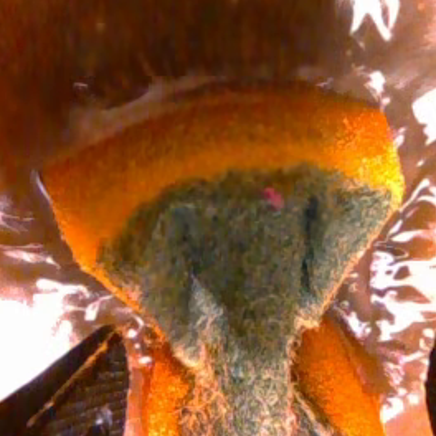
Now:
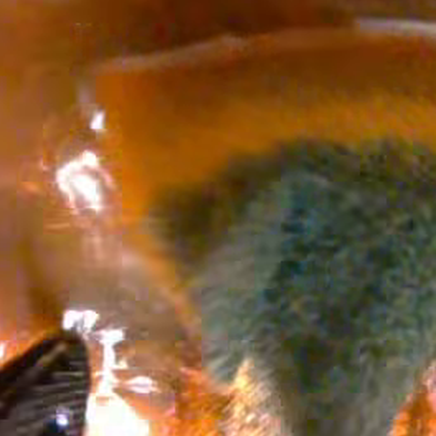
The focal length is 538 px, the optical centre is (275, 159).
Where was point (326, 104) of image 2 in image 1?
moved
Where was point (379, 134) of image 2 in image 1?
moved
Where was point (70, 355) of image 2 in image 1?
on the gripper
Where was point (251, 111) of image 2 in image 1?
moved
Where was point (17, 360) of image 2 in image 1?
on the gripper
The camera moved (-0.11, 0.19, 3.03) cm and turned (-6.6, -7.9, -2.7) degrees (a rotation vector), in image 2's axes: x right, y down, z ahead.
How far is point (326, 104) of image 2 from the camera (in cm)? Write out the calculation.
Match in image 1: it moved, so can't triangulate
Estimated depth ≈ 6.6 cm
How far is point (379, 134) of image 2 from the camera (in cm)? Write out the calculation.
Match in image 1: it moved, so can't triangulate
Estimated depth ≈ 6.5 cm
